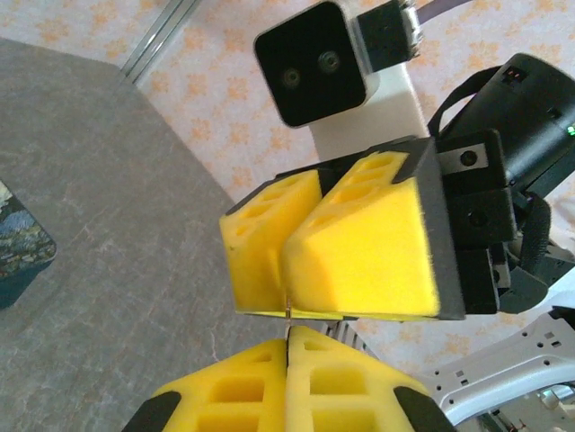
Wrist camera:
Input: Does reaching the blue-and-yellow painted tin at pixel (18,243) mean moving the hand left or right?
Output: With the gripper as reference, the blue-and-yellow painted tin at pixel (18,243) sits to the left.
Input: What advance is still needed to bring the fingertips level with the blue-and-yellow painted tin at pixel (18,243)?
Output: The forward distance from the fingertips along the gripper's axis to the blue-and-yellow painted tin at pixel (18,243) is 16.1 centimeters.
